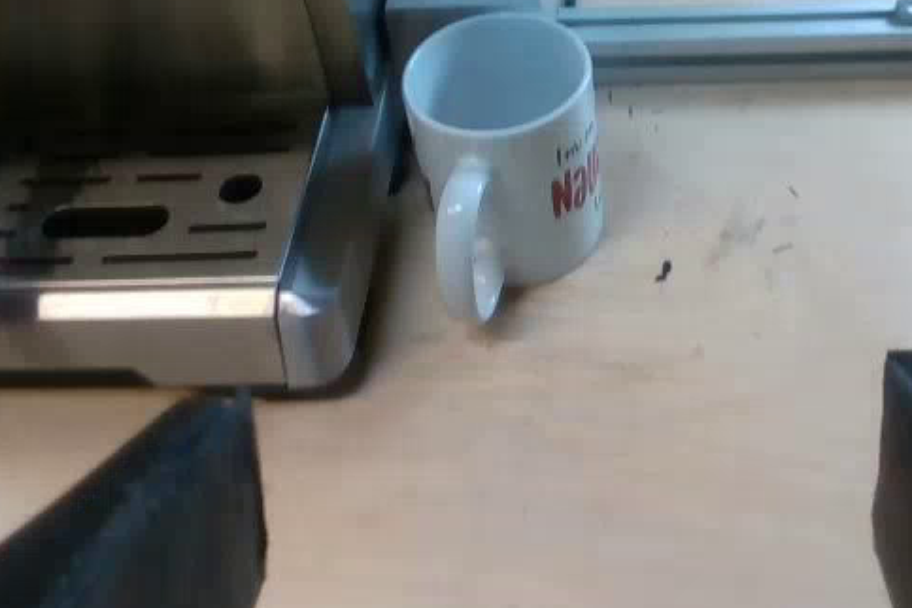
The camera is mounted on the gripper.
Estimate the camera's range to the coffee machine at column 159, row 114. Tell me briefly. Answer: About 54.6 centimeters.
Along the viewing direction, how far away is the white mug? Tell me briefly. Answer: Close to 52.3 centimeters.
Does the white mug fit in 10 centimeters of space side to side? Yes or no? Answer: yes
